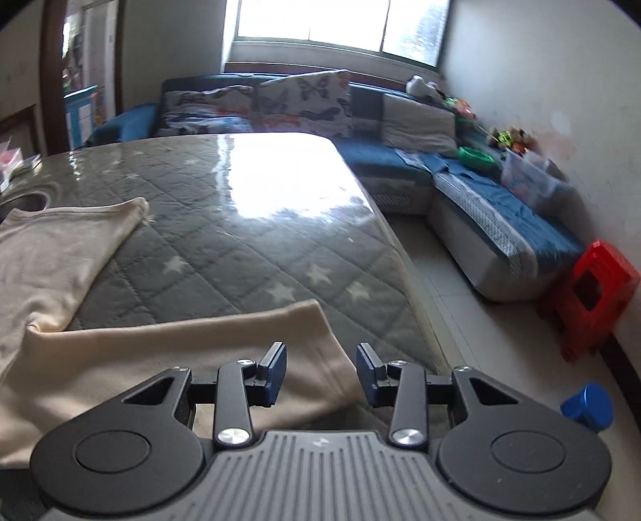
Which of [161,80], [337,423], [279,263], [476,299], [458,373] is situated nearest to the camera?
[458,373]

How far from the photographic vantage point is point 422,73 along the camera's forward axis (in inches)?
91.75

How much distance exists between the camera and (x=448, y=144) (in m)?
1.844

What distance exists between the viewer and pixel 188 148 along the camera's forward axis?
480 millimetres

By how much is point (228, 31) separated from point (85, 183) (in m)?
2.114

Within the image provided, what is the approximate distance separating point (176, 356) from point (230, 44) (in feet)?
8.719

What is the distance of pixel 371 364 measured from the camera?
107mm

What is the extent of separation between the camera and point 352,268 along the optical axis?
276 millimetres

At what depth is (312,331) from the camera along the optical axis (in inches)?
7.43

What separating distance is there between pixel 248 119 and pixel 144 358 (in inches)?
75.27

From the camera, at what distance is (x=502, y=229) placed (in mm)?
1153

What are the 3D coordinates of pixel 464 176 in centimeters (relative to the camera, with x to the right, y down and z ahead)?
(85.0, -59.4, 154.3)

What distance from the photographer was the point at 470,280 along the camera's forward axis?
1355mm

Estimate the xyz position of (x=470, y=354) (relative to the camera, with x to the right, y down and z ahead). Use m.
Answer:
(0.607, 0.308, 1.071)

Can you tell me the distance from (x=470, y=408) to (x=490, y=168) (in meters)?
2.092

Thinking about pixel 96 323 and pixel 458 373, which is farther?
pixel 96 323

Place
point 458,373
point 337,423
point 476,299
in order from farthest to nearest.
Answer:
point 476,299
point 337,423
point 458,373

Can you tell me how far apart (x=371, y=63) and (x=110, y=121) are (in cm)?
225.0

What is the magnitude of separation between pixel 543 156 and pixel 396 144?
1060mm

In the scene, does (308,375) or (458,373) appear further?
(308,375)

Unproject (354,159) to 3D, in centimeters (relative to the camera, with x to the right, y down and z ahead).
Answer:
(18.6, -63.7, 151.5)

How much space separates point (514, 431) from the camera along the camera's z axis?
4.9 cm
